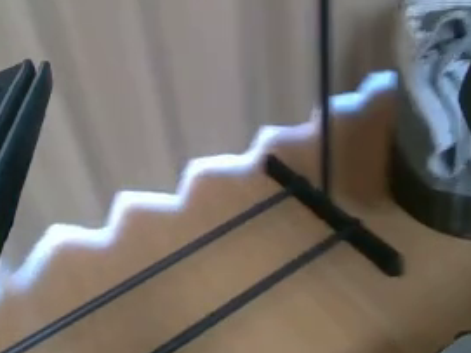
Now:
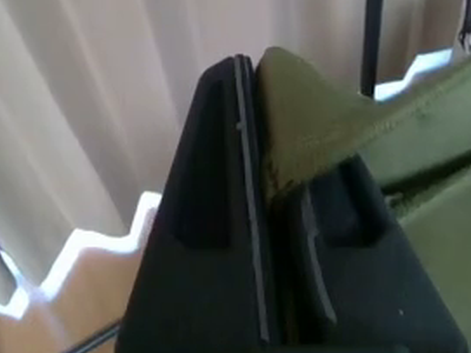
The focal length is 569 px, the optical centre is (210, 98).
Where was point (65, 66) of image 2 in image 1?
[54, 38]
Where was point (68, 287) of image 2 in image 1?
[45, 277]
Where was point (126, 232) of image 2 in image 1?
[104, 225]
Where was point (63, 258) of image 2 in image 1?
[41, 248]
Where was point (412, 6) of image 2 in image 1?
[364, 22]
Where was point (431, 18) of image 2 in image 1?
[383, 36]
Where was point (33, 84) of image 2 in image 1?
[26, 48]
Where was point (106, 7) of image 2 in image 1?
out of view
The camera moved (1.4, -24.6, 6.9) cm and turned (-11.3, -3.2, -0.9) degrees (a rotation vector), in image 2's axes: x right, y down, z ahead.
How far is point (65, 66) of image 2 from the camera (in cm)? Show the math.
In image 1: (54, 38)
Lens distortion: small
With the camera's turn undone = (54, 38) rotated by (11.3, 3.2, 0.9) degrees = (84, -80)
Shift in y = -80 - 66 = -146 px
Pixels from centre = -80 - 98 = -178 px
Depth = (focal length * move down - pixels from centre * move ahead) / shift = (569 * (-24.6) - (-178) * 6.9) / (-146) = (-13997.4 - (-1228.2)) / (-146) = -12769.2 / (-146) = 87.5 cm
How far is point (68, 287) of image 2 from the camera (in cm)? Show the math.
In image 1: (45, 277)
Lens distortion: small
With the camera's turn undone = (45, 277) rotated by (11.3, 3.2, 0.9) degrees = (83, 156)
Shift in y = 156 - 287 = -131 px
Pixels from centre = 156 - 98 = 58 px
Depth = (focal length * move down - pixels from centre * move ahead) / shift = (569 * (-24.6) - 58 * 6.9) / (-131) = (-13997.4 - 400.2) / (-131) = -14397.6 / (-131) = 109.9 cm
